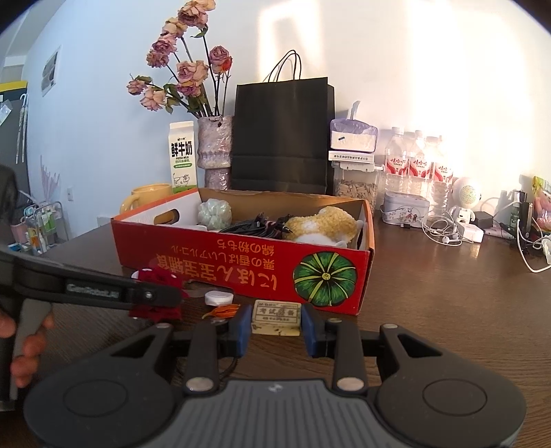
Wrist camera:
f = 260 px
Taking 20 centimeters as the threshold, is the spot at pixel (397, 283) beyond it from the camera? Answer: yes
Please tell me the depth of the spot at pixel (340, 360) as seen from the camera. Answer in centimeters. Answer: 6.8 centimeters
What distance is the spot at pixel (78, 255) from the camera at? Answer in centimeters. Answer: 35.8 centimeters
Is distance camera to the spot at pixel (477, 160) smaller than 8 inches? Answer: no
